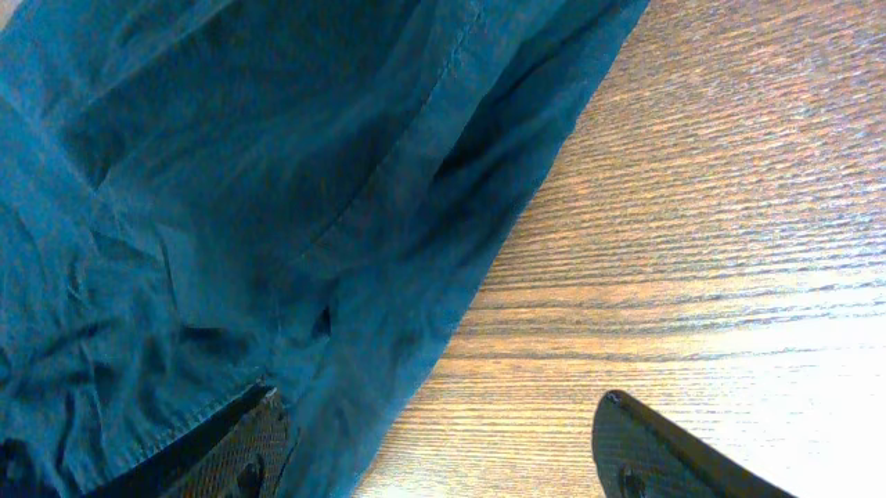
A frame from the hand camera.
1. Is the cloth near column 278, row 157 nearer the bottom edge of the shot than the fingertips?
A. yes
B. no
B
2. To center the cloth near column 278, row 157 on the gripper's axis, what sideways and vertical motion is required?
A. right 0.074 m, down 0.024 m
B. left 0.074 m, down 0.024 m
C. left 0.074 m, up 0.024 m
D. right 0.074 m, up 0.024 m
C
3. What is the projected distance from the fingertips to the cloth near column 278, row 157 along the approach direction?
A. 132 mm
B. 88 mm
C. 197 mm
A
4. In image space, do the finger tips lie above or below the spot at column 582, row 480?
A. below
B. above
B
